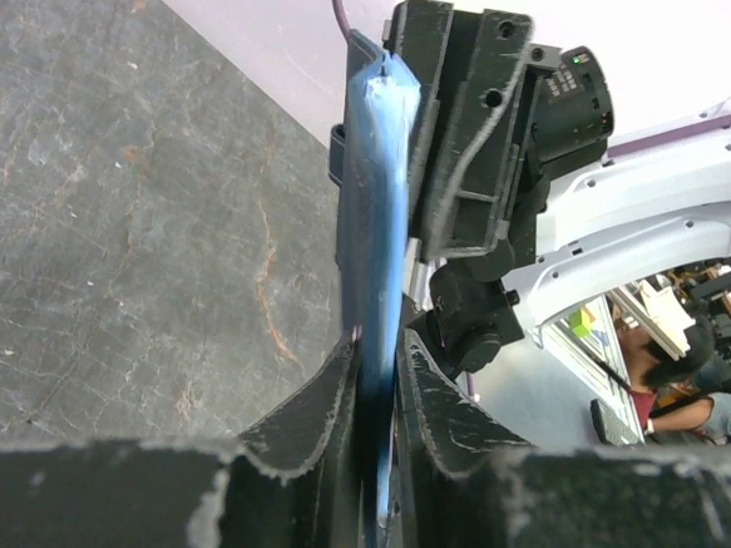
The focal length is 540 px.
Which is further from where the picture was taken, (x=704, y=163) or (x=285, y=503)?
(x=704, y=163)

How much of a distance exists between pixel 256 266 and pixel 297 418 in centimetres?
41.8

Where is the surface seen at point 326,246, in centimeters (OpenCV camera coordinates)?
(-4.1, -3.0, 58.8)

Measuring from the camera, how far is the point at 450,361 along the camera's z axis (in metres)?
0.475

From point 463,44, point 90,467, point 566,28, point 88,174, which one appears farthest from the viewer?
point 566,28

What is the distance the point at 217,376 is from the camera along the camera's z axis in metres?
0.401

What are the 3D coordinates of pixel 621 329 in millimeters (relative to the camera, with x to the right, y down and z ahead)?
(634, 137, 1312)

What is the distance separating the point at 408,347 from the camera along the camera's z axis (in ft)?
0.410

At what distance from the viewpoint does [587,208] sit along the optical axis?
36.4 centimetres

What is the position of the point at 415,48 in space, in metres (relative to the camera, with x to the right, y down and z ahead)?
(0.021, -0.092, 0.220)

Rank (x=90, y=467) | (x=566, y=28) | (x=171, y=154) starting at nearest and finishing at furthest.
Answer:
(x=90, y=467) → (x=171, y=154) → (x=566, y=28)

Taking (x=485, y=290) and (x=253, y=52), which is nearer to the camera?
(x=485, y=290)

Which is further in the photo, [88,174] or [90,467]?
[88,174]

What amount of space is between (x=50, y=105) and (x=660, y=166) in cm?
46.0

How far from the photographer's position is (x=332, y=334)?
1.688 feet

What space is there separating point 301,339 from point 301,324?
1.6 cm

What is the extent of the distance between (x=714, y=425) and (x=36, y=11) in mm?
3388

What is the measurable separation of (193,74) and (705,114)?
496 millimetres

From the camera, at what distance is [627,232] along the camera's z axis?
0.423 m

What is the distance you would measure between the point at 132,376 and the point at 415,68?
0.268 meters

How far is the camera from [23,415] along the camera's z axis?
0.303 meters

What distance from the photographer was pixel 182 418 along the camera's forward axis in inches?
14.37

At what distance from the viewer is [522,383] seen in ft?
2.356
